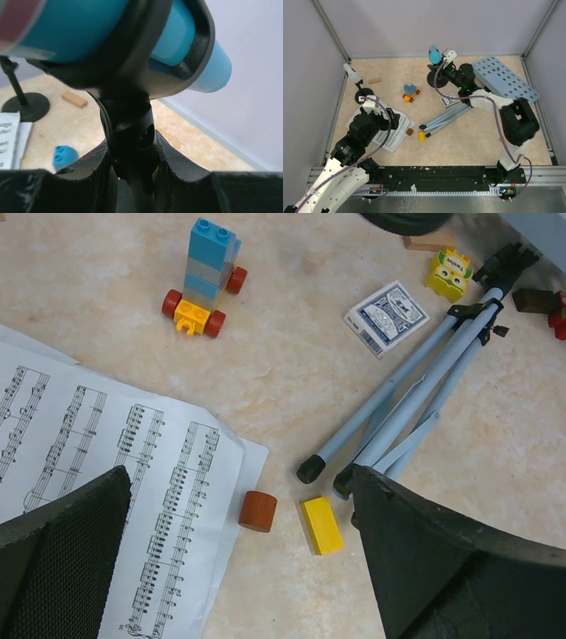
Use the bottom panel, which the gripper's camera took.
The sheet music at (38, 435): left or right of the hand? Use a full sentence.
To grasp the sheet music at (38, 435), the jaws have to slide left.
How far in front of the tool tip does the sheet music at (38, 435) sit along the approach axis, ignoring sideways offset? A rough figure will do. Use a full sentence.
The gripper's remaining advance to be level with the sheet music at (38, 435) is 12 centimeters.
